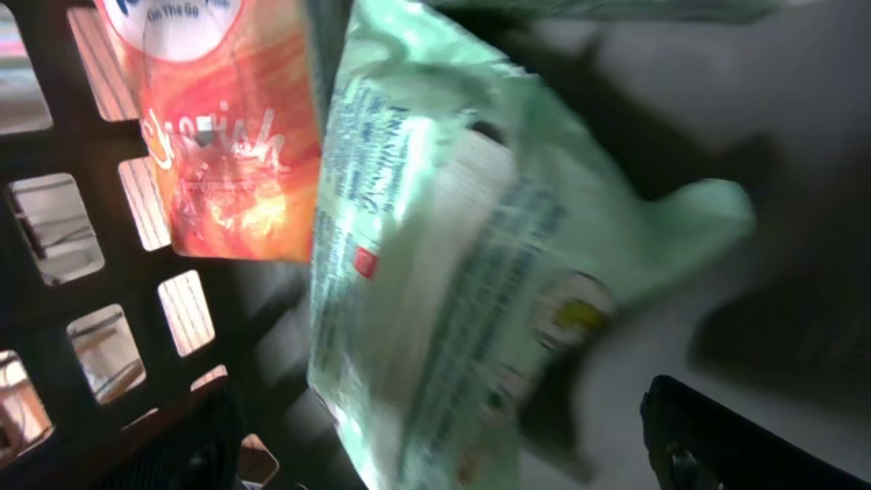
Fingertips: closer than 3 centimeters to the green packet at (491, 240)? No
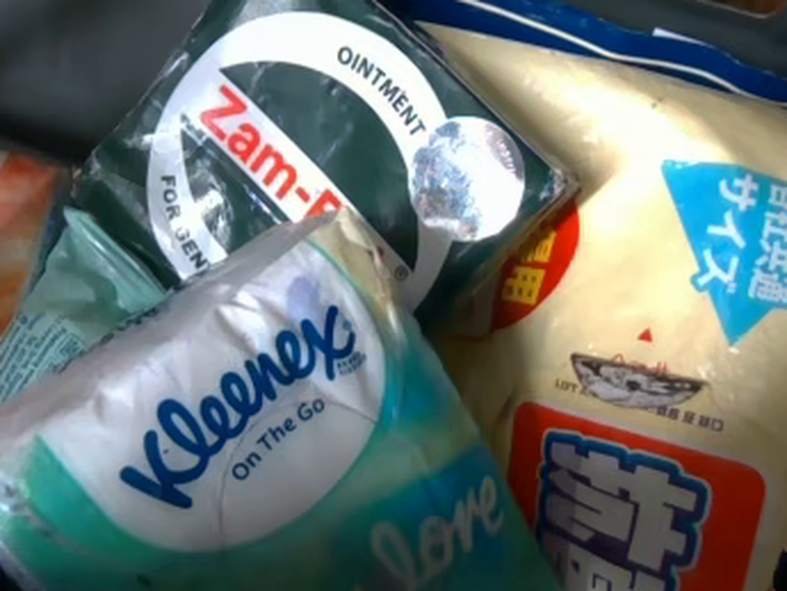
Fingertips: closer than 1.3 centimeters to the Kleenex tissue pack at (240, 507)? No
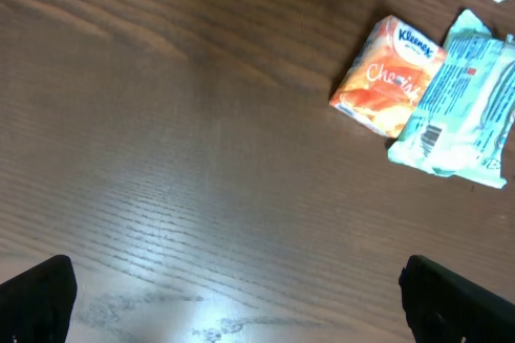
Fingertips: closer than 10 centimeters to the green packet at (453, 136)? No
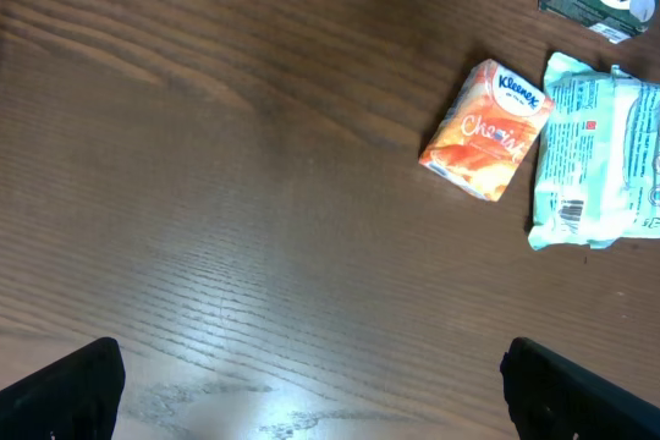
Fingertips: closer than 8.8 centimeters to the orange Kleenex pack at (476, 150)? No
